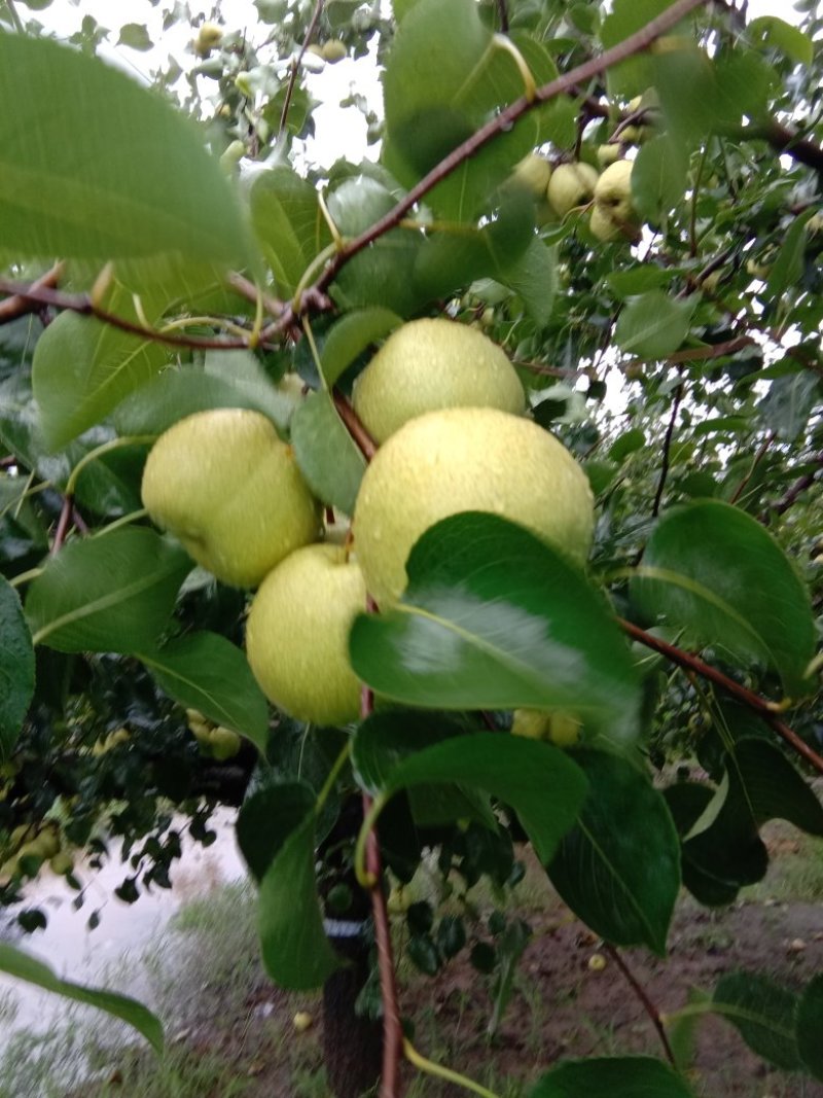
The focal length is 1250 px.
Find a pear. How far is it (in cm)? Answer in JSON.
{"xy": [466, 482], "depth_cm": 35.8}
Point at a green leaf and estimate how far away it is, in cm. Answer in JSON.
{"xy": [497, 630], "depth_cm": 31.3}
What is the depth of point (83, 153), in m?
0.25
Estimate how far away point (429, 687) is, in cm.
30.8
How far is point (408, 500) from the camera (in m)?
0.36
